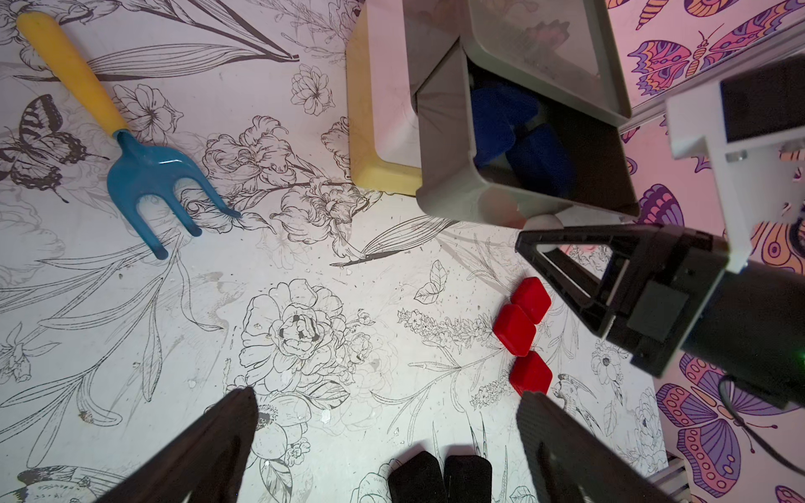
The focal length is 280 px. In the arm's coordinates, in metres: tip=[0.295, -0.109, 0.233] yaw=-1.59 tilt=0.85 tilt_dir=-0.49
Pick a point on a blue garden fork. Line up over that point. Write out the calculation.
Blue garden fork: at (149, 168)
Spot straight below the gripper: (285, 354)
Offset right in the image ≈ -0.135 m
Offset up in the image ≈ 0.155 m
Image right, in the arm's axes = (cos(yaw), sin(yaw)) = (cos(-1.59), sin(-1.59)) = (-0.019, -1.000)
Image up, in the arm's axes = (-sin(yaw), cos(yaw)) = (1.000, -0.019)
Move = offset right · image right + offset up · image up = -0.135 · (-0.019, -1.000) + 0.155 · (1.000, -0.019) = (0.158, 0.132) m
Target = tip + move = (0.295, -0.109) + (0.158, 0.132) = (0.453, 0.023) m
Length of the move = √(0.158² + 0.132²) = 0.206 m
Lined up already (within 0.02 m)? 0.206 ≥ 0.02, so no
